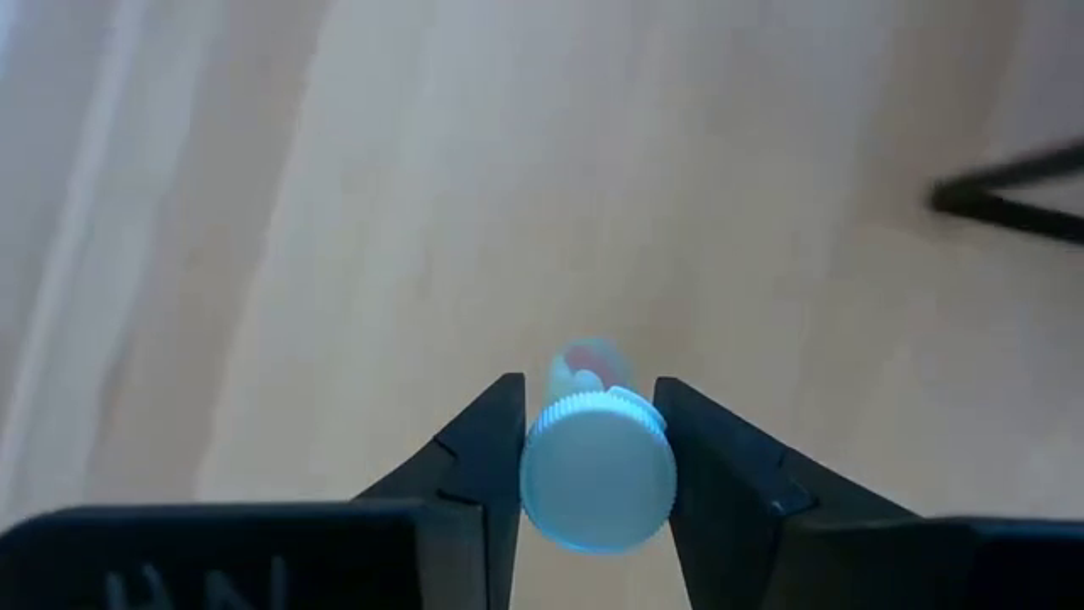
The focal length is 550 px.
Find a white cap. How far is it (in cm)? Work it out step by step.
Location: (597, 466)
Edges: (582, 394), (611, 552)
Span in pixels = √((611 − 582)² + (552 − 394)²) = 161 px
Real span ≈ 2.7 cm
Depth = focal length × real span ÷ span in pixels = 550 × 2.7 ÷ 161 = 9.2 cm
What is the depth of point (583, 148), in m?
0.23
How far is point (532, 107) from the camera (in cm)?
23.2
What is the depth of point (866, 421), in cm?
22.1
